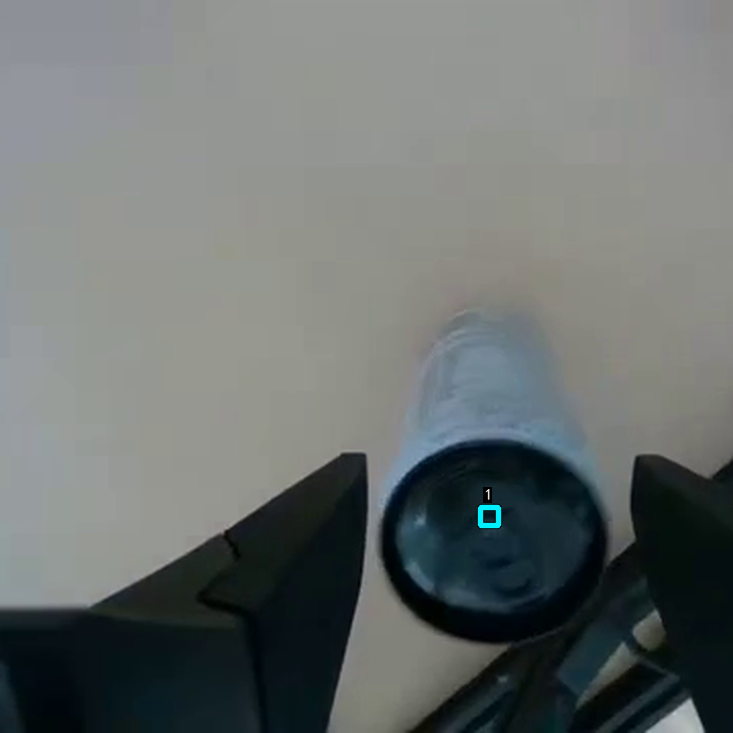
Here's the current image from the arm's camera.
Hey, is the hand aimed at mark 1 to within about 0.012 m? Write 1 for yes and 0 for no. 0
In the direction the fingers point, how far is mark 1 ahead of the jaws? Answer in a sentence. The fingertips would draw even with mark 1 after a forward move of 0.027 m.
